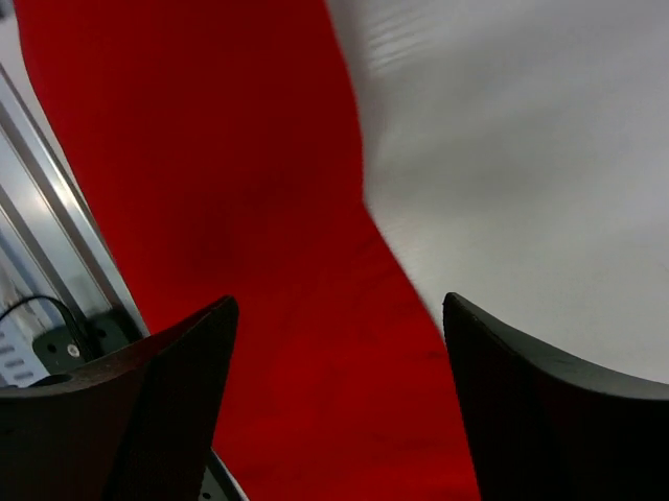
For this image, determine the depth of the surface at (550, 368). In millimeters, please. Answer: 80 mm
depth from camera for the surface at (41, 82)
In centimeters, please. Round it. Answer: 20 cm
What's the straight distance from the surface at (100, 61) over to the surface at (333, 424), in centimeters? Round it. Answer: 24 cm
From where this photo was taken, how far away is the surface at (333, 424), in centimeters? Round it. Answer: 26 cm
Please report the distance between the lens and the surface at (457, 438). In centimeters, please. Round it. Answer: 25 cm
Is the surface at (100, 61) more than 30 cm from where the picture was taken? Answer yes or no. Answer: no
